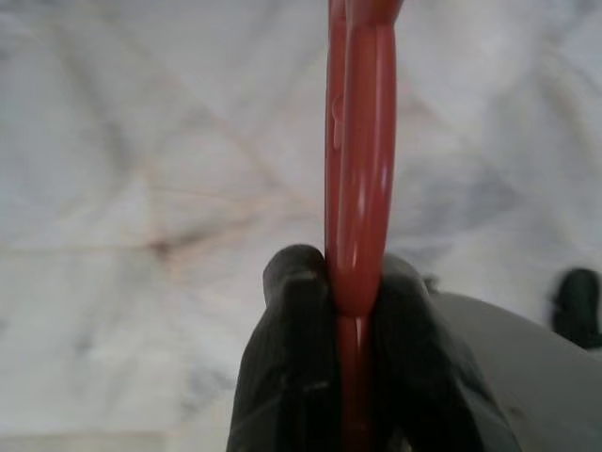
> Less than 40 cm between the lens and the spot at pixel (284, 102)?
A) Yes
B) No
B
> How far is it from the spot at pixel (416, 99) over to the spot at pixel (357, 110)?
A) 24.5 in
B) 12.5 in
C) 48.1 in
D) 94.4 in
A
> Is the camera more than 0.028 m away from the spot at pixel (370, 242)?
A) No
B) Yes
B
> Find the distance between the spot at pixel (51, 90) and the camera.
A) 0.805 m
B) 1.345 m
A
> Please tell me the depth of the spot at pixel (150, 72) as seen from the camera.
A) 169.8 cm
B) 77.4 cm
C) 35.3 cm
B
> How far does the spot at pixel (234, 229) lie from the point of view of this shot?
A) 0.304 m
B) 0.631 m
B
